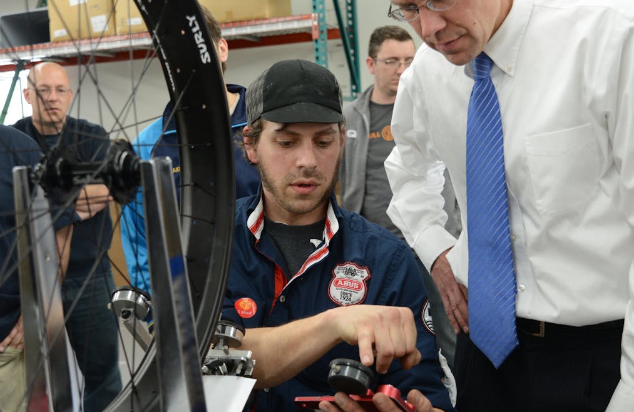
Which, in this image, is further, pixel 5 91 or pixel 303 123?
pixel 5 91

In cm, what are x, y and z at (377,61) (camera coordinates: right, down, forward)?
(26, -64, 308)

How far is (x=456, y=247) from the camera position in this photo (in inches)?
58.5

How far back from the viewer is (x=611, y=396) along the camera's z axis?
3.97 ft

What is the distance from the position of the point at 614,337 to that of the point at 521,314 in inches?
5.9

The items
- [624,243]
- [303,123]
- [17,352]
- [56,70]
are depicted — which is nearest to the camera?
[624,243]

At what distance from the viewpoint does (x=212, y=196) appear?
1040 millimetres

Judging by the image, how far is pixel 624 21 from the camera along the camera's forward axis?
1087 mm

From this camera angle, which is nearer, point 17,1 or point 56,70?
point 56,70

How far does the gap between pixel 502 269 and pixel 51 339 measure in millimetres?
788

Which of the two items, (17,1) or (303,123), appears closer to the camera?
(303,123)

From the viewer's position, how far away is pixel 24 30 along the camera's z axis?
4.43 meters

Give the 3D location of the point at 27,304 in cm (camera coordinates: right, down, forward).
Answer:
(-34, 12, 81)

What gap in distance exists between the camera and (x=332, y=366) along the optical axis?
2.81ft

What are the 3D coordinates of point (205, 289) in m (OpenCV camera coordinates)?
(-0.16, 0.12, 0.99)

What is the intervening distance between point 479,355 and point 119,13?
3355 millimetres

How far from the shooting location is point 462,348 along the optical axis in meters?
1.46

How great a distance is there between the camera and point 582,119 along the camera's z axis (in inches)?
45.4

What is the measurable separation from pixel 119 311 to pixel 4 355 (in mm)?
1246

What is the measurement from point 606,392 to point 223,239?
2.29 feet

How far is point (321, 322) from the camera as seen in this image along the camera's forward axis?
3.54 feet

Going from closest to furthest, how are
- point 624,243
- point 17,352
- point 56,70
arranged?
point 624,243 → point 17,352 → point 56,70

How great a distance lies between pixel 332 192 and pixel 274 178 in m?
0.12
